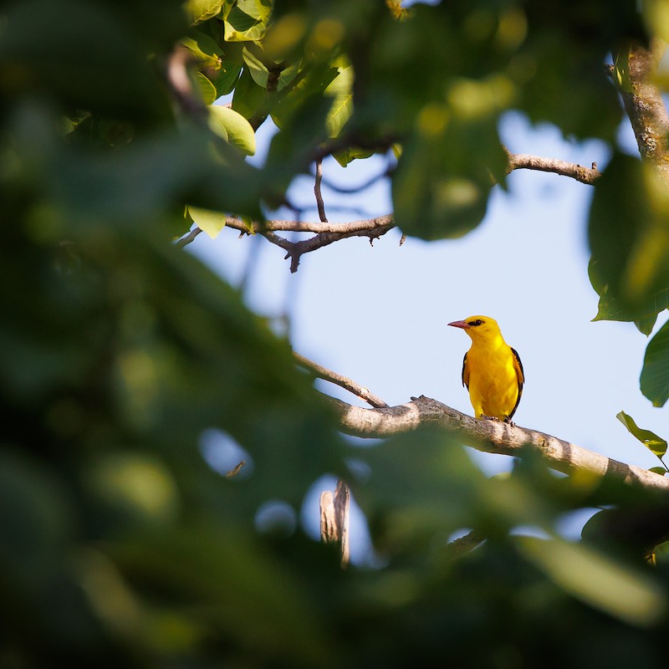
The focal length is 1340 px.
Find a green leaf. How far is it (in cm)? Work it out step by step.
Location: (632, 236)
Edge pixels: (622, 154), (638, 316)
Size in pixels = sqrt((638 - 622)^2 + (316 - 154)^2) = 163 px
True size ≈ 13.7 cm
Depth = focal length * true size / size in pixels = 1340 * 13.7 / 163 = 112.6 cm
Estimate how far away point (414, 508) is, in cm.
95.5
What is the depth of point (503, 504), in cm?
97.2
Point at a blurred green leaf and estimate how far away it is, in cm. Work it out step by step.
Location: (598, 579)
Edge pixels: (516, 538), (665, 613)
Size in pixels = sqrt((665 - 516)^2 + (613 - 538)^2) = 167 px
True size ≈ 11.9 cm
Depth = focal length * true size / size in pixels = 1340 * 11.9 / 167 = 95.5 cm
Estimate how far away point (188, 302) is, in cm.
99.9
